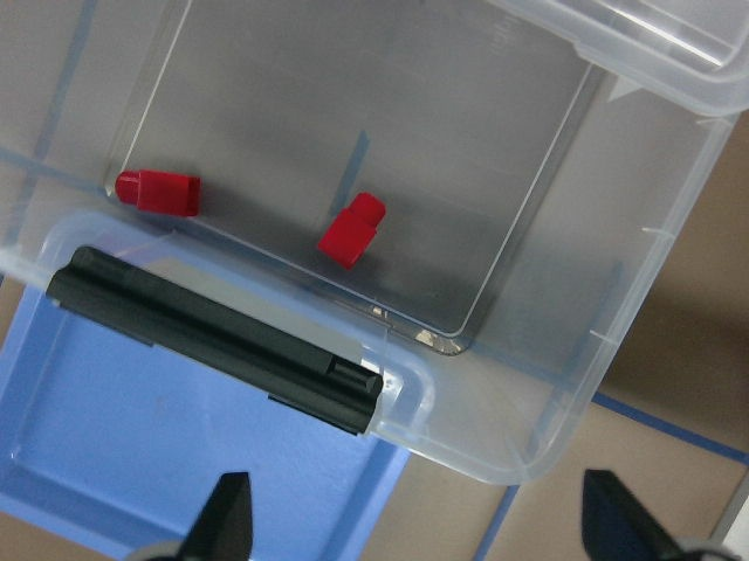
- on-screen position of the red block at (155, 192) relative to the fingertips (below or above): Above.
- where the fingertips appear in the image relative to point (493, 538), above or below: Above.
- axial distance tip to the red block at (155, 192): 26 cm.
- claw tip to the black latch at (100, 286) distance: 20 cm.
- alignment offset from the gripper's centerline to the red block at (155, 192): Left by 18 cm / up by 10 cm.
